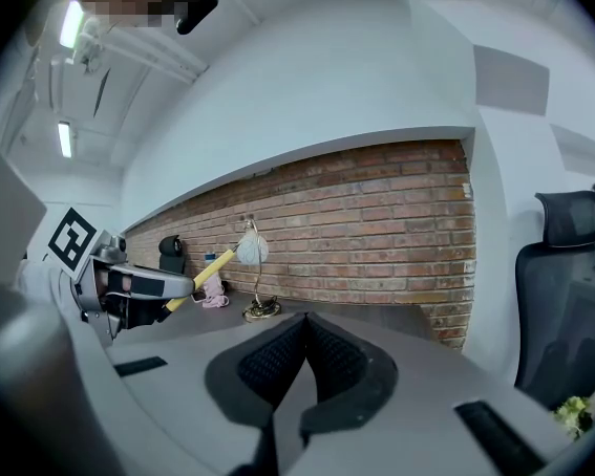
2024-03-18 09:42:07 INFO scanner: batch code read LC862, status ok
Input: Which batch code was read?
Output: LC862
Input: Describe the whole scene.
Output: A wide-angle view shows a room with white walls, a recessed section of red-brown brick and strip lights on the ceiling. Black gripper fingers are in the foreground, and on the left another gripper with a black-and-white square marker holds a yellow stick-like object near a whitish round item. A dark mesh-backed chair stands on the right.
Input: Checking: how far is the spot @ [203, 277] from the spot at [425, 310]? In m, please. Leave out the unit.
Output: 0.758
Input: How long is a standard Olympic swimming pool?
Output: 50 metres
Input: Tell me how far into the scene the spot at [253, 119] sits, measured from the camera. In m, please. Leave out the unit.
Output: 0.672
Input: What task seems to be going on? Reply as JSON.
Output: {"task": "a gripper on the left is holding a yellow stick-like object near a whitish round item on a stand", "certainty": "low"}
